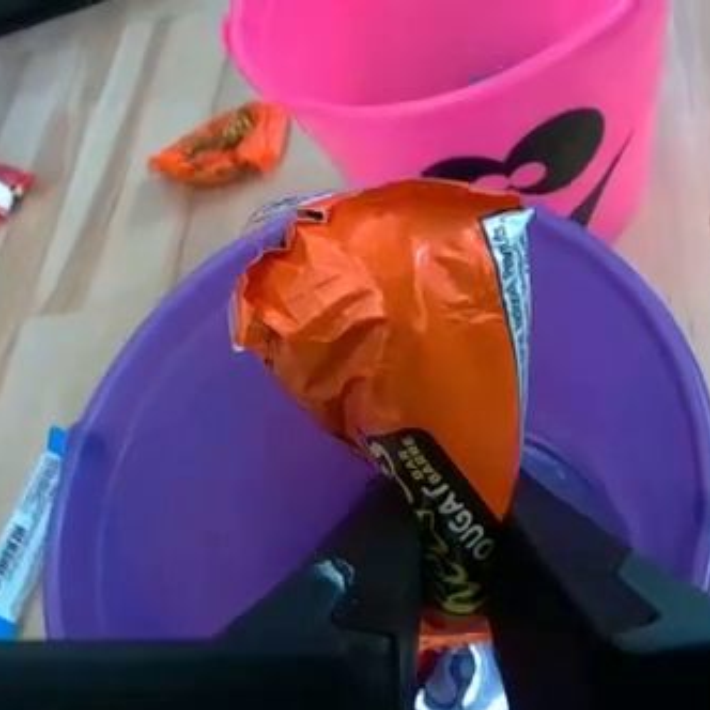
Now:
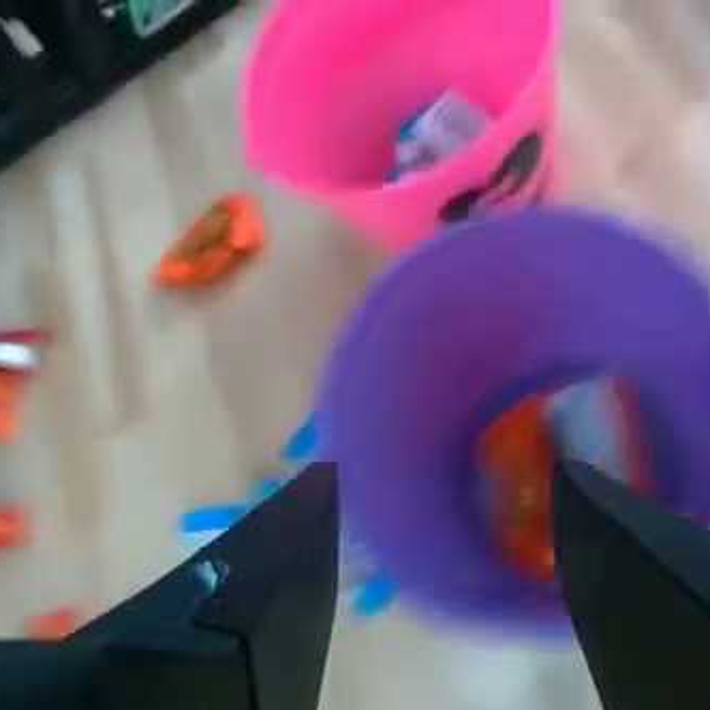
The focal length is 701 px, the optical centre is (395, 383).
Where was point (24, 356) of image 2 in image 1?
[1, 196]
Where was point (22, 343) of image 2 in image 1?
[6, 182]
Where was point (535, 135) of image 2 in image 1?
[595, 115]
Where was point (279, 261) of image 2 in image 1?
[281, 191]
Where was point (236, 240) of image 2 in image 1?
[244, 151]
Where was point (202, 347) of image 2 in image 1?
[164, 256]
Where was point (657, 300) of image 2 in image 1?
[640, 401]
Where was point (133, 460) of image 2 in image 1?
[43, 349]
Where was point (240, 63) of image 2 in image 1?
out of view
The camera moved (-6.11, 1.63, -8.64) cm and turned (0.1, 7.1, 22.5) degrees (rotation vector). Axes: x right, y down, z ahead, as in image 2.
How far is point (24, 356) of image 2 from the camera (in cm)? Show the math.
Match in image 1: (1, 196)
Lens distortion: small
Without the rotation = (1, 196) rotated by (-0.1, -7.1, -22.5) degrees = (-167, 378)
Parallax in x = -167 - 24 = -191 px
Pixels from centre = -167 - 395 = -562 px
Depth = (focal length × move right - pixels from centre × move ahead) / parallax = (701 × (-6.11) - (-562) × (-8.64)) / (-191) = (-4283.11 - 4855.68) / (-191) = -9138.79 / (-191) = 47.8 cm
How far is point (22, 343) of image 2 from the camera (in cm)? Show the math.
Match in image 1: (6, 182)
Lens distortion: small
Without the rotation = (6, 182) rotated by (-0.1, -7.1, -22.5) degrees = (-168, 362)
Parallax in x = -168 - 22 = -190 px
Pixels from centre = -168 - 395 = -563 px
Depth = (focal length × move right - pixels from centre × move ahead) / parallax = (701 × (-6.11) - (-563) × (-8.64)) / (-190) = (-4283.11 - 4864.32) / (-190) = -9147.43 / (-190) = 48.1 cm
